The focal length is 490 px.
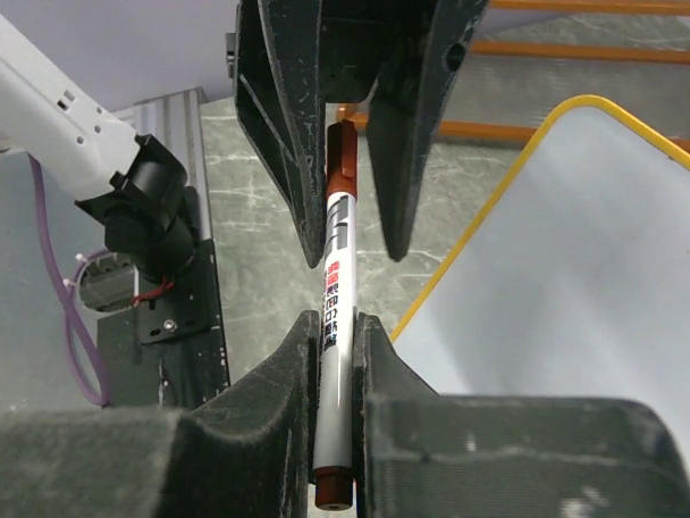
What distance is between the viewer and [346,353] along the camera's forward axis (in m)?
0.129

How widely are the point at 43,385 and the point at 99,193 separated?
0.212m

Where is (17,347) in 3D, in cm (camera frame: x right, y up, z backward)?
(-33.6, -9.0, -51.5)

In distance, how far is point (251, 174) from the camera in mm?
619

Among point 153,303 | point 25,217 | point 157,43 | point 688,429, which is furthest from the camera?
point 157,43

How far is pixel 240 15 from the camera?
171mm

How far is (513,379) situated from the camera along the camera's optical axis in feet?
0.984

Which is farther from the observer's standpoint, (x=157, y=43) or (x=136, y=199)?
(x=157, y=43)

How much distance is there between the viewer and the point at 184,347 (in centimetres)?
48.9

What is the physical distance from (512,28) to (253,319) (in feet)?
1.862

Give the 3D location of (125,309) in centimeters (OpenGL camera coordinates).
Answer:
(-23.0, -5.3, -52.5)

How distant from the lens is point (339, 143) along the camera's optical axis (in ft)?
0.610

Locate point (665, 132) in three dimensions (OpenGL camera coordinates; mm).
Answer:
(387, 153, -574)

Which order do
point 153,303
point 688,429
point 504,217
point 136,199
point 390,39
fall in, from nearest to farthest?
point 390,39
point 688,429
point 504,217
point 136,199
point 153,303

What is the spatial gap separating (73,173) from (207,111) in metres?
0.332

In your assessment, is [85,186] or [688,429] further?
[85,186]

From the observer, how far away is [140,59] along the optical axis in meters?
0.675

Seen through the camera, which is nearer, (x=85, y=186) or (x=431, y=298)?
(x=431, y=298)

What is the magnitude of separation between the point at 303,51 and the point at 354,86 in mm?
61

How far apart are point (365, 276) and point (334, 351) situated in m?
0.385

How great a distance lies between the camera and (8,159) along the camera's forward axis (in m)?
0.686

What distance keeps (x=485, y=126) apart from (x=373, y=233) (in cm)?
19.7

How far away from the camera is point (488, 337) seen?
312 millimetres
